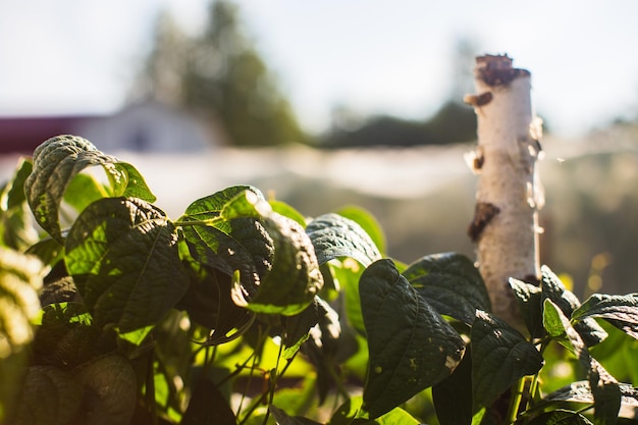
| the wooden stake physical width | 0.046 meters |
| the broad green leaf at column 402, row 339 depth | 0.555 meters |
